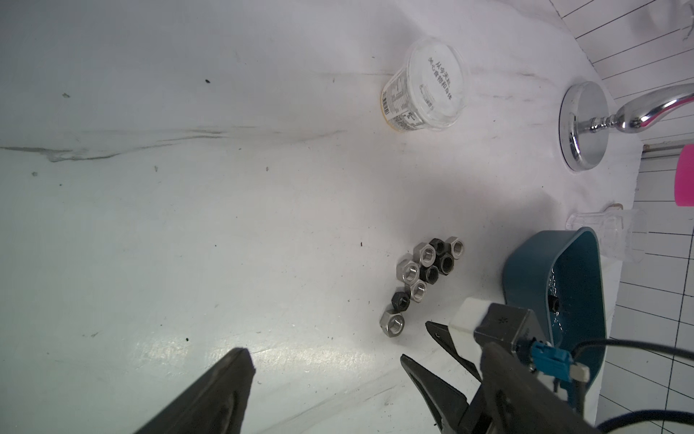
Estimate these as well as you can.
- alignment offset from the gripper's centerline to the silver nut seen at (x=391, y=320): 3.6 cm to the right and 12.4 cm down.
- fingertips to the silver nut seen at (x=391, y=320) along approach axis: 12.8 cm.
